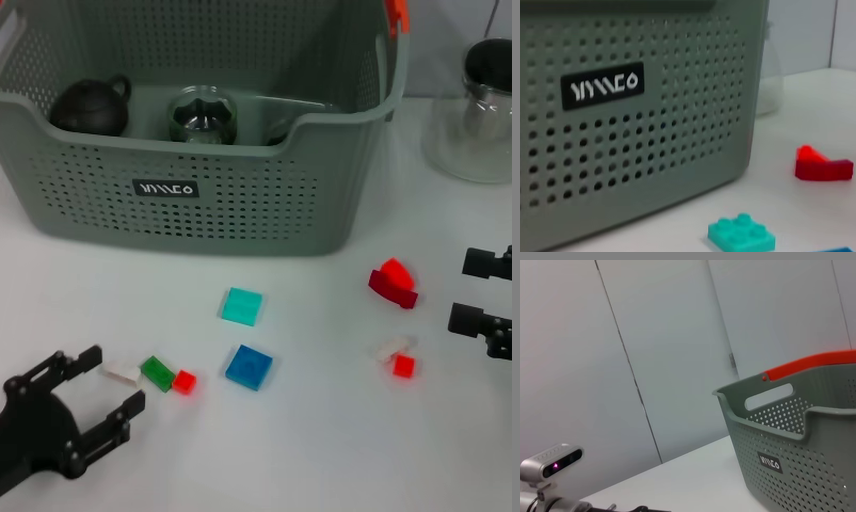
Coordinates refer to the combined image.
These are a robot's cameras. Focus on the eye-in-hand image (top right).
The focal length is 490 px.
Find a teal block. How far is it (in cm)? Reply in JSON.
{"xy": [741, 234], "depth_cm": 31.4}
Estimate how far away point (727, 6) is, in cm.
35.7
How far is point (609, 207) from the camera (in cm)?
31.7
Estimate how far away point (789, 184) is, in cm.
42.0
